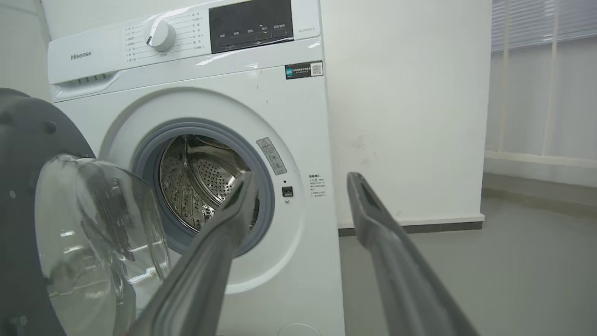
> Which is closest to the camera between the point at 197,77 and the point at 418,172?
point at 197,77
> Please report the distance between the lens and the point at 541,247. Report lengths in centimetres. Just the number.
88.1
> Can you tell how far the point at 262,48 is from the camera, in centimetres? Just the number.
40.7
